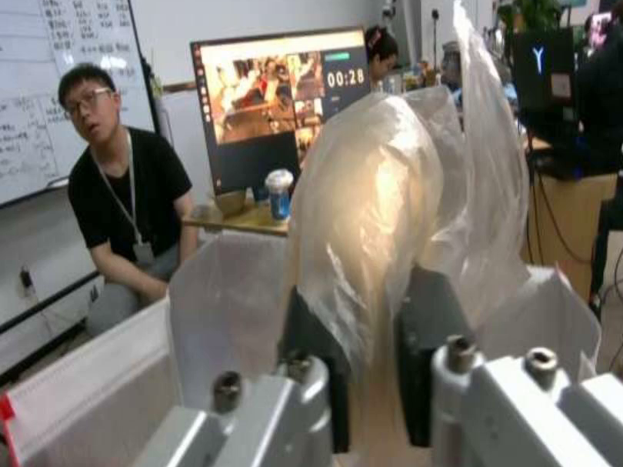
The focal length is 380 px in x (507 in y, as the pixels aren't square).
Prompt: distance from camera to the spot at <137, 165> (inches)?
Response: 64 inches

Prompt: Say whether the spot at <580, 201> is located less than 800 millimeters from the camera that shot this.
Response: no

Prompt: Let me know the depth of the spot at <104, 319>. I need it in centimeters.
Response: 148 centimeters

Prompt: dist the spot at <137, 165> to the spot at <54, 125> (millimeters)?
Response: 893 millimeters

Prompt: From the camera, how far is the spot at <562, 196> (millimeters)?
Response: 1176 millimeters

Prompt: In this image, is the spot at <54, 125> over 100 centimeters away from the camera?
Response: yes

